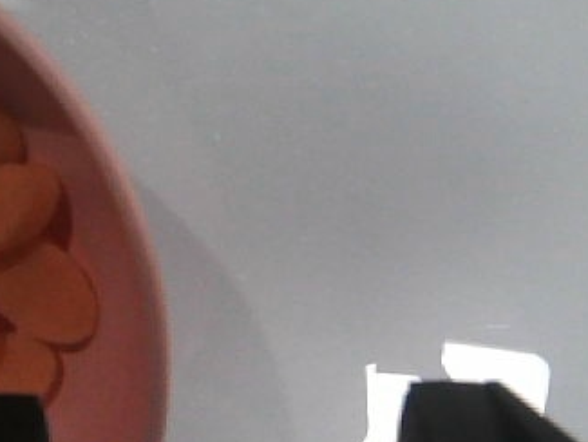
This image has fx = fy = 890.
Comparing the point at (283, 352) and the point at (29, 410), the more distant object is the point at (283, 352).
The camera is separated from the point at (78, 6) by 18.5 cm.
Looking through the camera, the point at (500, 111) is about 18.8 cm away.
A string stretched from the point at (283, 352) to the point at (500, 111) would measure 6.7 cm.
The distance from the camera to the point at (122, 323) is 16.9 cm.
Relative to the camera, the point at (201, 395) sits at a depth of 19.3 cm.
